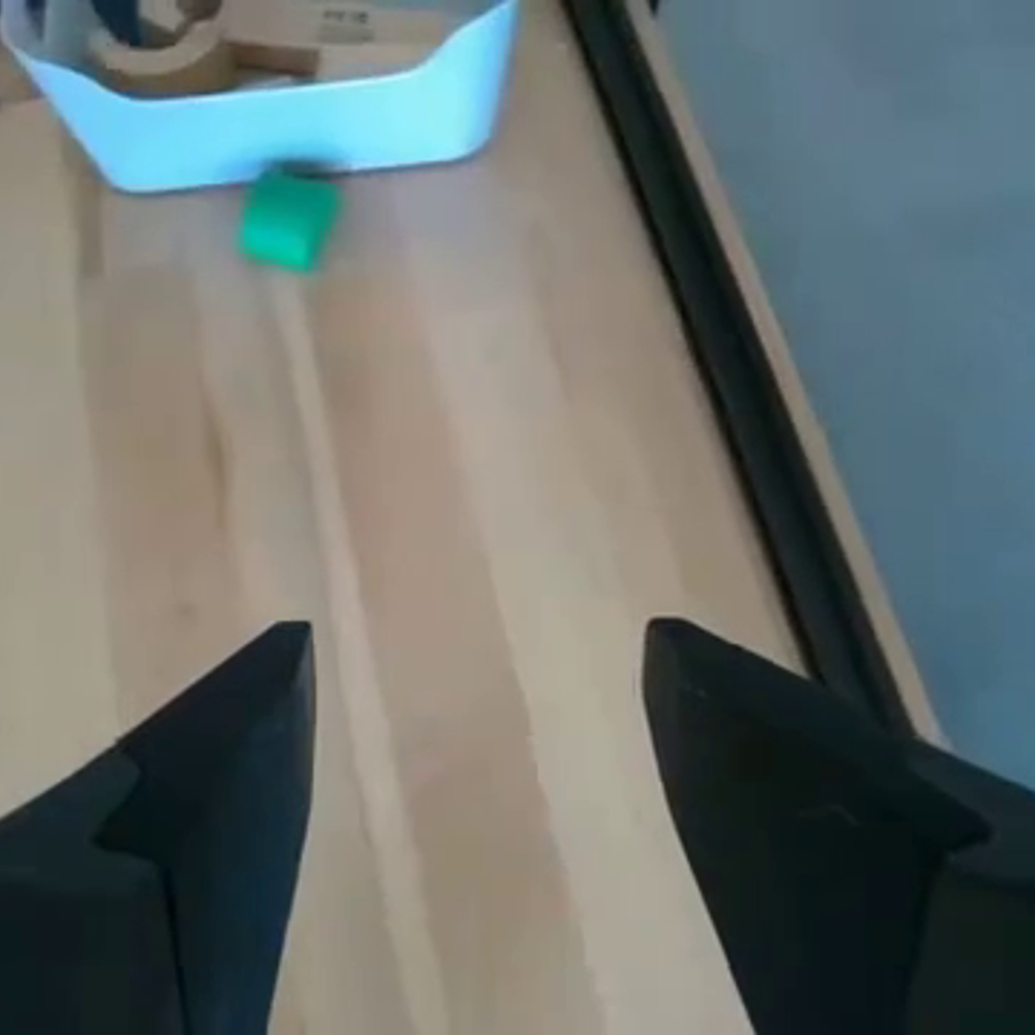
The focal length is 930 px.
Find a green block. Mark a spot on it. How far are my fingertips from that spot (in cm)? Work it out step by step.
Where the fingertips would meet: at (495, 669), depth ~ 10.9 cm
Green block: at (294, 202), depth ~ 38.8 cm
Ahead = object depth - fingertip depth = 38.8 - 10.9 = 27.9 cm
Right of the fingertips ~ -5.7 cm
Down from the fingertips ~ -14.7 cm
Total distance = sqrt(ahead**2 + right**2 + down**2) = sqrt(27.9**2 + (-5.7)**2 + (-14.7)**2) = 32.0 cm
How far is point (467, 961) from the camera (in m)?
0.305
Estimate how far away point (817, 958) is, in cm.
7.4
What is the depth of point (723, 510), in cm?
35.1
